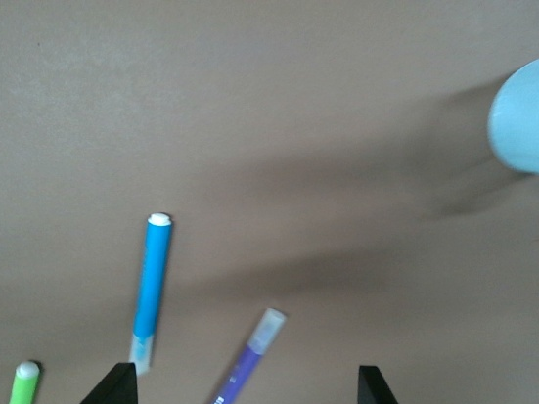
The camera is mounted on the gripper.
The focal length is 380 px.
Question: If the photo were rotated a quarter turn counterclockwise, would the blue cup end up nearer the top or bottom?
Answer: Top.

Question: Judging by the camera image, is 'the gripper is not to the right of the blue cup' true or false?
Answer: True.

